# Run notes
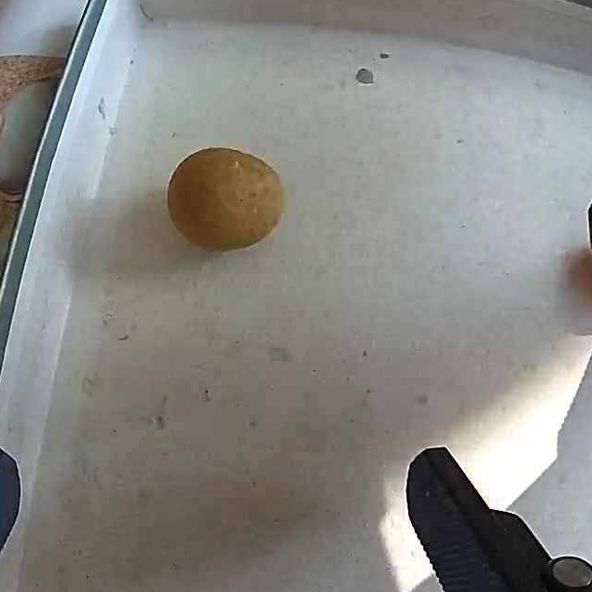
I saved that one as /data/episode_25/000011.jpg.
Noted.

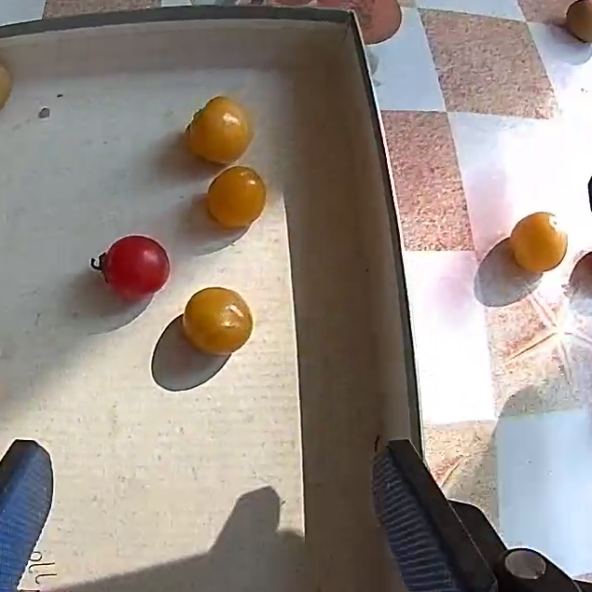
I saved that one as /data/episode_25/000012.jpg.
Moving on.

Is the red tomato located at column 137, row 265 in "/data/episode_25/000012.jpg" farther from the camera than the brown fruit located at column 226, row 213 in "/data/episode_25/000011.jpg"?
yes

